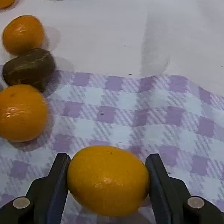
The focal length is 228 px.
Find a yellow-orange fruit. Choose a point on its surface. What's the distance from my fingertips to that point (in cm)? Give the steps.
Where the fingertips would meet: at (109, 164), depth: about 12.9 cm
Yellow-orange fruit: at (109, 185), depth: about 9.4 cm
Forward = object depth - fingertip depth = 9.4 - 12.9 = -3.5 cm
Right of the fingertips: about -0.1 cm
Down from the fingertips: about -0.1 cm
Straight-line distance = sqrt(forward^2 + right^2 + down^2) = sqrt((-3.5)^2 + (-0.1)^2 + (-0.1)^2) = 3.5 cm
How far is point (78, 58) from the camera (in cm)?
18.4
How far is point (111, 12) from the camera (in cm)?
20.5
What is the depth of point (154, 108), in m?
0.15
